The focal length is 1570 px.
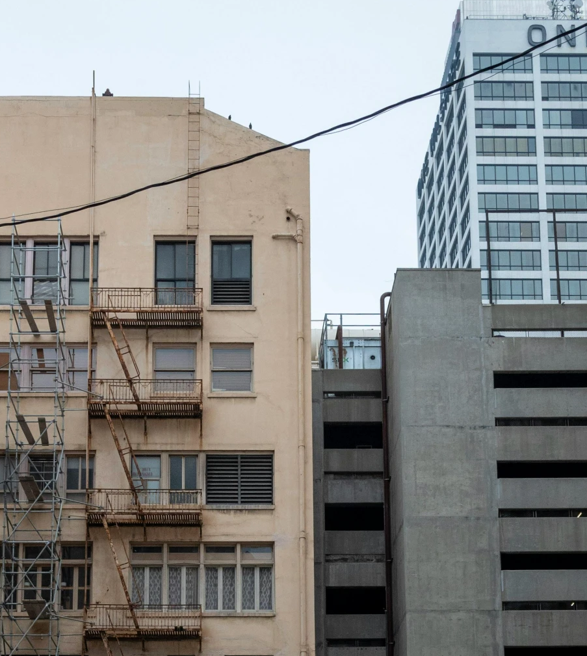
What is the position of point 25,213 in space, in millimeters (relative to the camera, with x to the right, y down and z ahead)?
(-9760, -4167, 57100)

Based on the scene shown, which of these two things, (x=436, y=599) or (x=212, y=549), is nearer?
(x=212, y=549)

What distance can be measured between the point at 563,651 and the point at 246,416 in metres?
21.4

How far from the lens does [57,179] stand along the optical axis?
57.8 metres

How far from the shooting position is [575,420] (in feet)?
231

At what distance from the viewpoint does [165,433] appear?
5573cm

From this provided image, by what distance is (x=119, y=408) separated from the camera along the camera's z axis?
181 feet

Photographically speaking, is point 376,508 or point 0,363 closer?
point 0,363

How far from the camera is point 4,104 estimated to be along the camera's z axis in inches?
2310

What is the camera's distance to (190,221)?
2281 inches

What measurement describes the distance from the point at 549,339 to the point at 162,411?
23138 millimetres

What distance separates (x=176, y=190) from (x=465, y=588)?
21.7 meters

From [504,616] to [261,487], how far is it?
54.5ft

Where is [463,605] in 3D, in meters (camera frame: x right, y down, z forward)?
(7.22, 11.79, 66.30)

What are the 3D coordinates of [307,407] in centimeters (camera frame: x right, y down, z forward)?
(49, 287, 5629)

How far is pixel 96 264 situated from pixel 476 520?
21.1 metres

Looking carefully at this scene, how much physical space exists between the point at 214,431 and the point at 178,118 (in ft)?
39.5

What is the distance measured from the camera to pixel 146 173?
58.0 m

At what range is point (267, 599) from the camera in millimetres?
54160

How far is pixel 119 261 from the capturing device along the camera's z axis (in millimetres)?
57349

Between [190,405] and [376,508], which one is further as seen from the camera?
[376,508]
